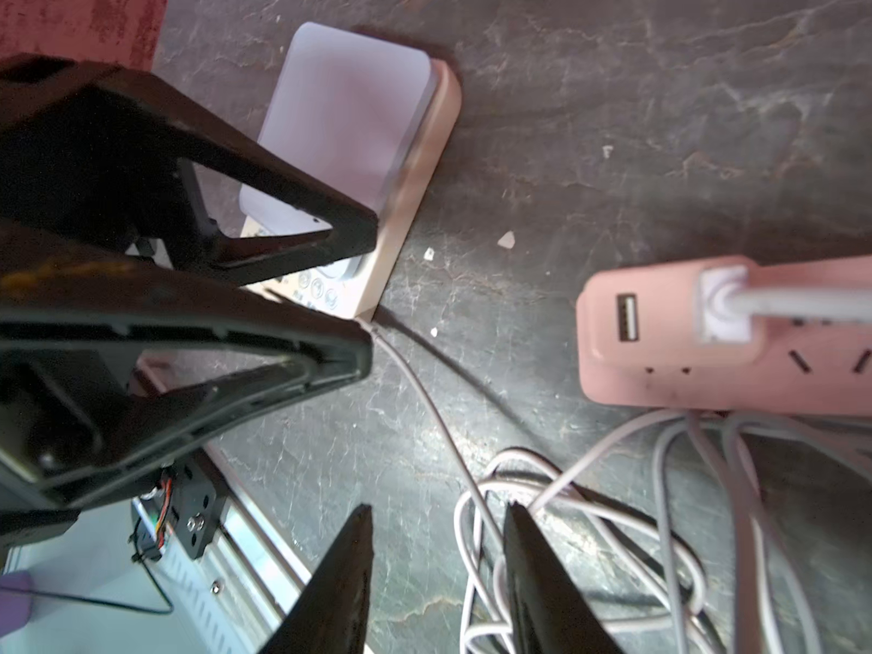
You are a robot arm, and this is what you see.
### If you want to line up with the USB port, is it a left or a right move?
Right

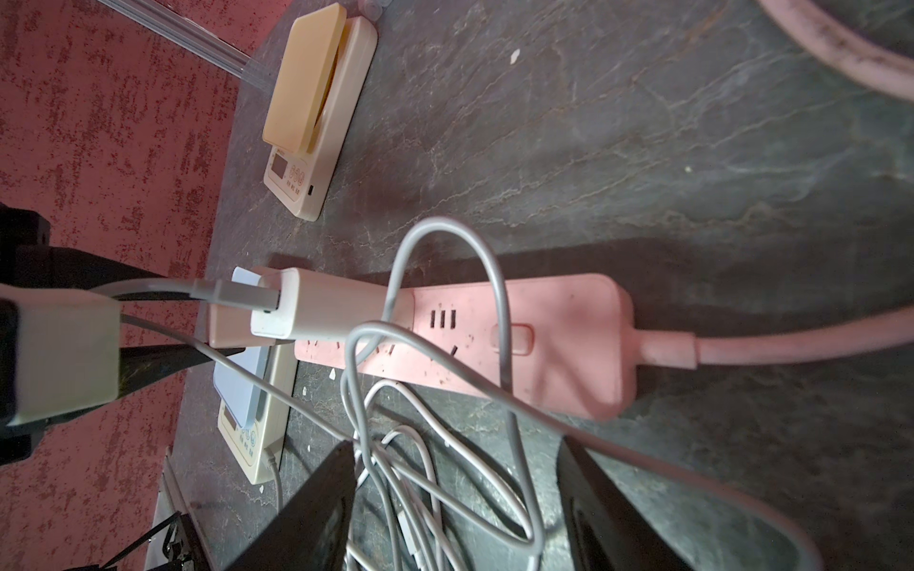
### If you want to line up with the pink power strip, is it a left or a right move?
Right

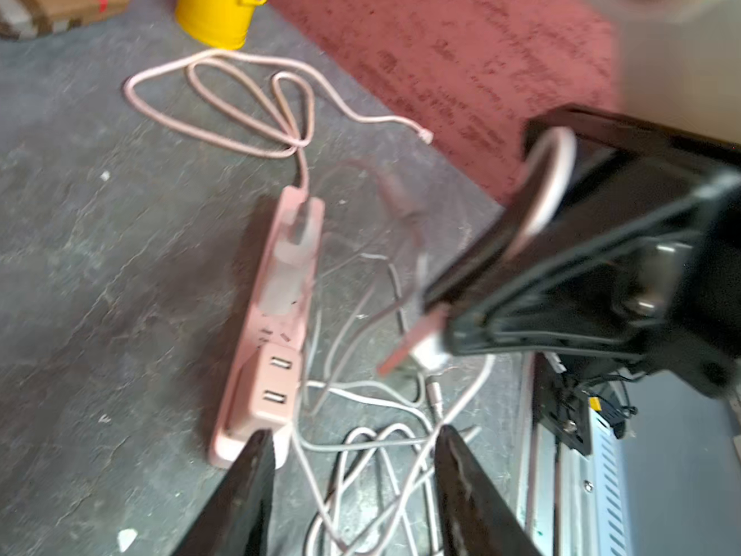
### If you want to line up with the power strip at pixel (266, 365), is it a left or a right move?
Left

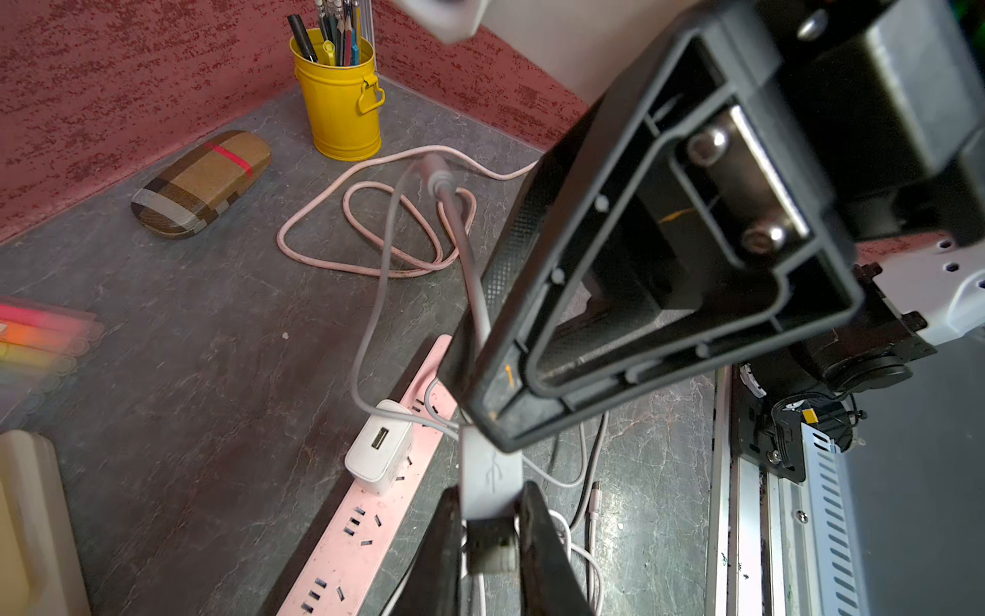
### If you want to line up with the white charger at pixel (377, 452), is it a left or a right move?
Left

